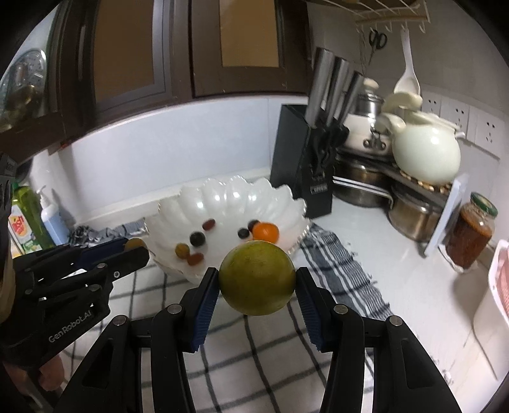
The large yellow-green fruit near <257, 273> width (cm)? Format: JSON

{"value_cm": 4.4}

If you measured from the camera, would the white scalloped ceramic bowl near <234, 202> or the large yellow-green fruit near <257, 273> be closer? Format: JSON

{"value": "large yellow-green fruit"}

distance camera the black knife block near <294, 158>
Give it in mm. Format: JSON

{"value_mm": 351}

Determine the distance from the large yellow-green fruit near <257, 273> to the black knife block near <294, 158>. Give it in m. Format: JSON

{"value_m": 0.296}

